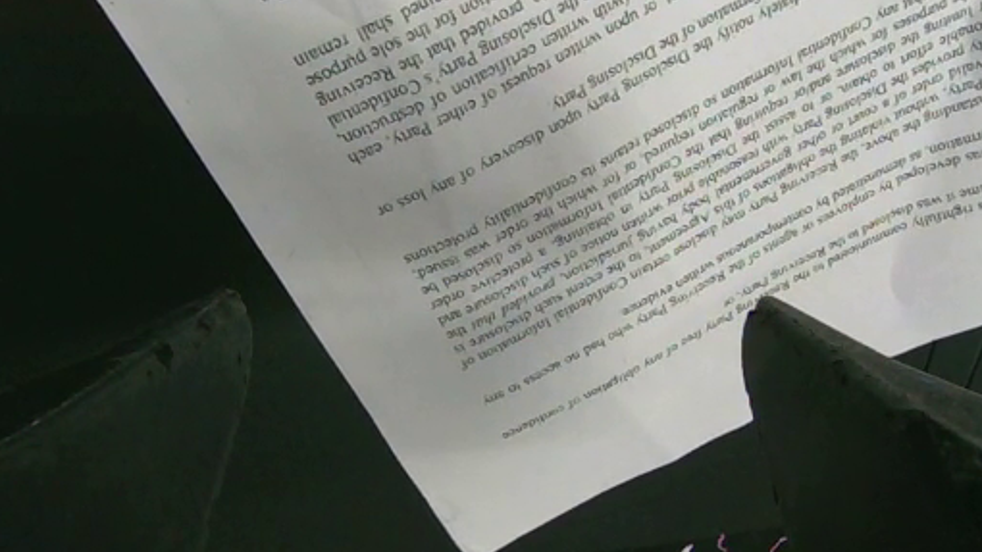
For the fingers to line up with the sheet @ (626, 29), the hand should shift three centimetres right.
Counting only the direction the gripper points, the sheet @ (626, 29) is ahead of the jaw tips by five centimetres.
